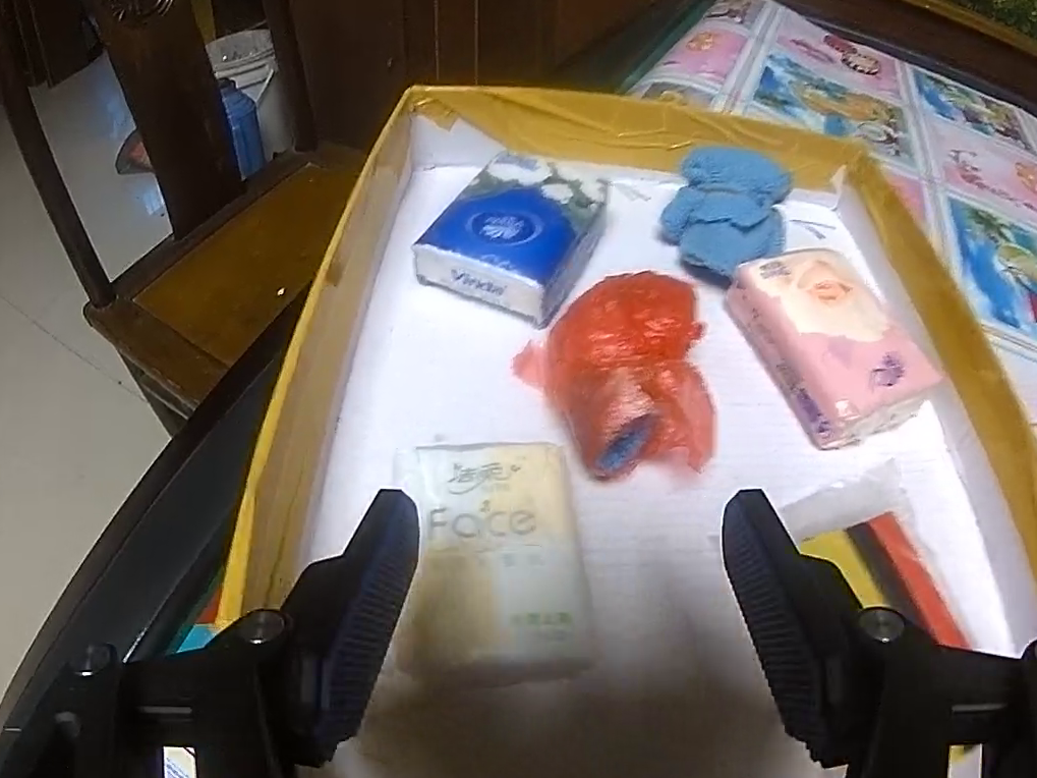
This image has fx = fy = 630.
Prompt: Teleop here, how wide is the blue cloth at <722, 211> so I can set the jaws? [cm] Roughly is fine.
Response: Probably around 5 centimetres.

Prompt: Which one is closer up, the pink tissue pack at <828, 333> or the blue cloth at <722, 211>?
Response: The pink tissue pack is closer to the camera.

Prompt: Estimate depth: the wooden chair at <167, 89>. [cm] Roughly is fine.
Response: Estimated at 56 centimetres.

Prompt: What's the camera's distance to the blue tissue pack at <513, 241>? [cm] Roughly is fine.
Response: It's roughly 22 centimetres from the lens.

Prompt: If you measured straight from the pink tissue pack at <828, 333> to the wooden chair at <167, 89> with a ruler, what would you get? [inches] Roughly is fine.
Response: Estimated: 28 inches.

